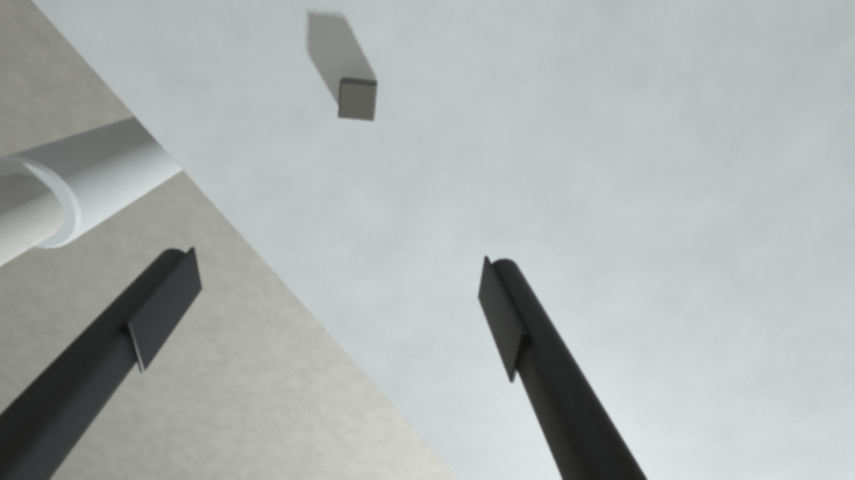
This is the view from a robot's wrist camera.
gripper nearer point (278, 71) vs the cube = the cube
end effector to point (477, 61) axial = 243 millimeters
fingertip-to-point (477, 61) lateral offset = right 87 millimeters
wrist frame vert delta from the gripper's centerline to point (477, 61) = up 34 millimeters
